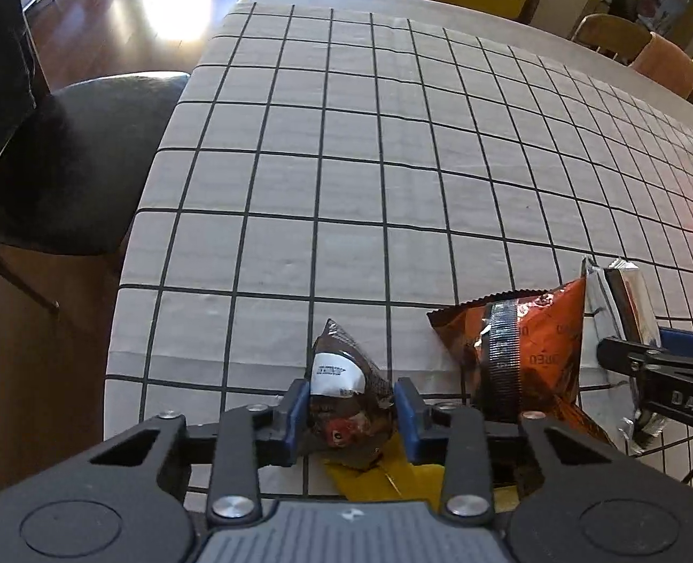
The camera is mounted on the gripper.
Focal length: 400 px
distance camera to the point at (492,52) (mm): 327
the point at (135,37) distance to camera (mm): 1486
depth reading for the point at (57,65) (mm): 1345
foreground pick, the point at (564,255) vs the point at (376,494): point at (376,494)
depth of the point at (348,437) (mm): 129
